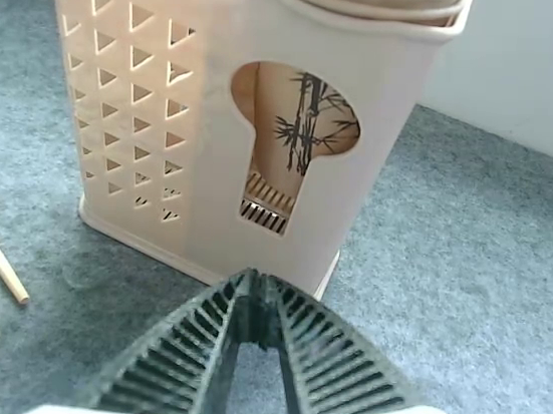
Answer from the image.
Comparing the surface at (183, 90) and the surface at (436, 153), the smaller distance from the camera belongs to the surface at (183, 90).
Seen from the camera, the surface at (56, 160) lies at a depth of 28 cm.
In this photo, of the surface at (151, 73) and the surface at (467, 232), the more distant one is the surface at (467, 232).
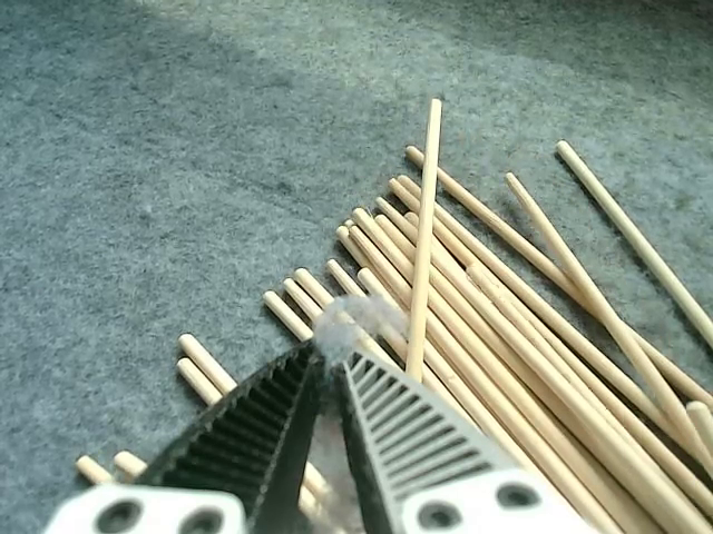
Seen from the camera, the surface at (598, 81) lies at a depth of 27 cm.
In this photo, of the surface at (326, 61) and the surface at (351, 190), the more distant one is the surface at (326, 61).
